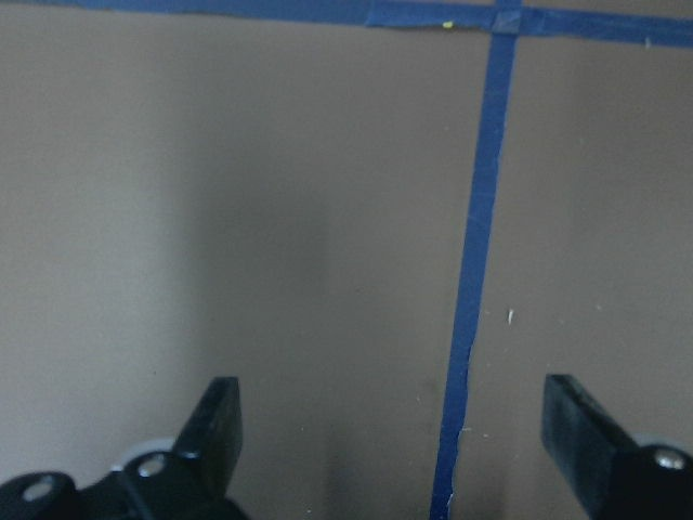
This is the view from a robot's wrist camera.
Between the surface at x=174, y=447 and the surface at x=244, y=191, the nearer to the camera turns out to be the surface at x=174, y=447.
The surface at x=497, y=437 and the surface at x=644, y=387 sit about 6.5 centimeters from each other.
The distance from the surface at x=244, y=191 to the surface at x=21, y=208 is 9.0 centimeters.
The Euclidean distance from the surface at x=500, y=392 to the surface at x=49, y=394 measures 19.5 centimeters.
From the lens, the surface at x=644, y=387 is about 21.3 centimeters away.
